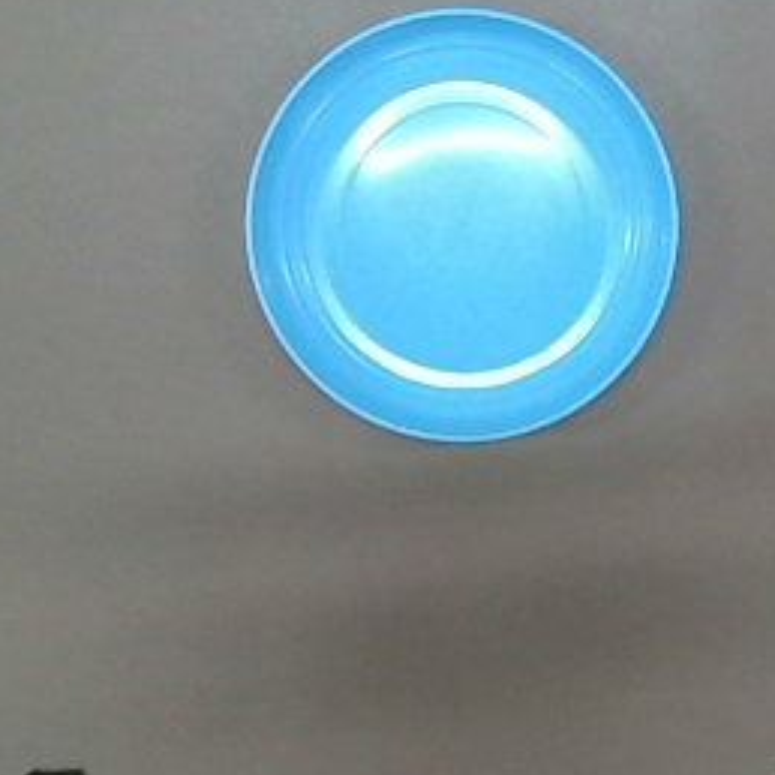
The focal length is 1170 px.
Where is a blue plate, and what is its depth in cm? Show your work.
Pixel: (464, 223)
Opposite edges: (244, 226), (680, 226)
Size in pixels = 680 - 244 = 436 px
Actual size ≈ 19.9 cm
Depth = focal length × actual size / size in pixels = 1170 × 19.9 / 436 = 53.4 cm
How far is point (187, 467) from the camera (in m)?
0.568
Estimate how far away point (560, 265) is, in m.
0.552
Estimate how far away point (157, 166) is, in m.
0.549
